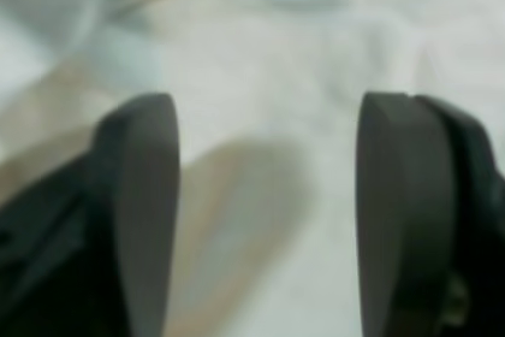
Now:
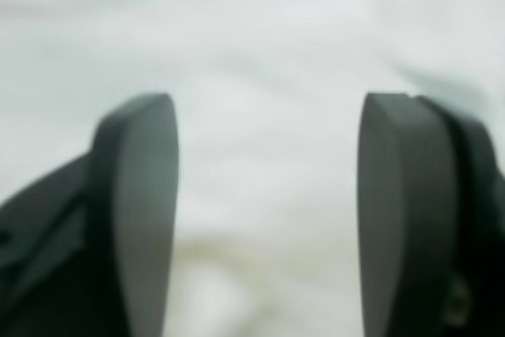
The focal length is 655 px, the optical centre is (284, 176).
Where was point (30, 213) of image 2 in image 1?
on the gripper
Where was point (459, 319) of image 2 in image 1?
on the gripper
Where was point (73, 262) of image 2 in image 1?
on the gripper
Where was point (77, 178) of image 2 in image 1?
on the gripper
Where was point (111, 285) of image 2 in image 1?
on the gripper
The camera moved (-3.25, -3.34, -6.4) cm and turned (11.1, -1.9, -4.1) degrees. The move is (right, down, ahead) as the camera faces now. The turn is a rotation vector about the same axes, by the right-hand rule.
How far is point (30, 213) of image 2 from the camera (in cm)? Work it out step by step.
In image 1: it moves with the camera, so can't triangulate
Depth by eye ≈ 8.7 cm
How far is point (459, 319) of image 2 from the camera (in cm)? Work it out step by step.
In image 1: it moves with the camera, so can't triangulate
Depth by eye ≈ 9.1 cm
